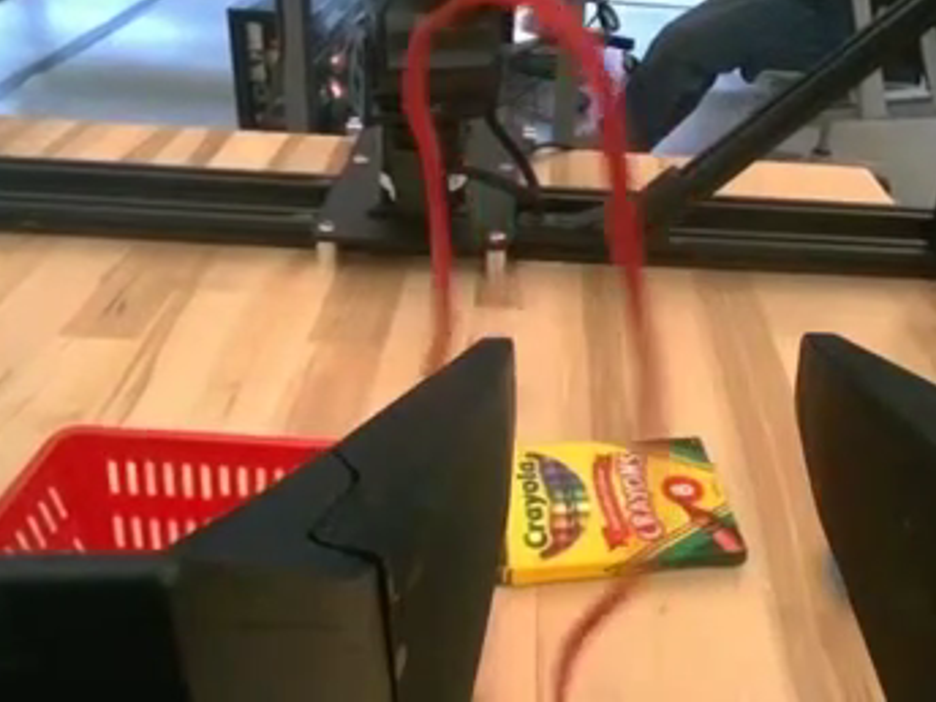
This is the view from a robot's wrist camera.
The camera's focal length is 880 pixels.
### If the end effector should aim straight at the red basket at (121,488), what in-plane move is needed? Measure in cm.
left by 19, down by 15

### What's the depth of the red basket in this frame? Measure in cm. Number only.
33

